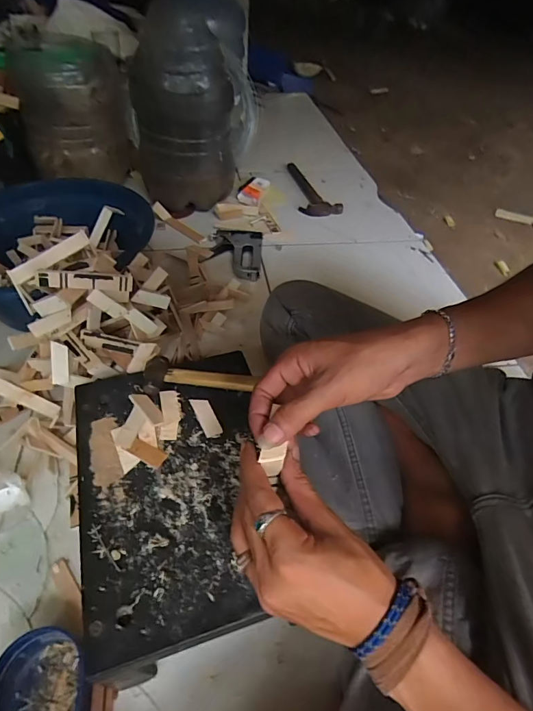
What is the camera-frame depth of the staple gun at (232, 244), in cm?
86.4
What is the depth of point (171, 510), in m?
0.393
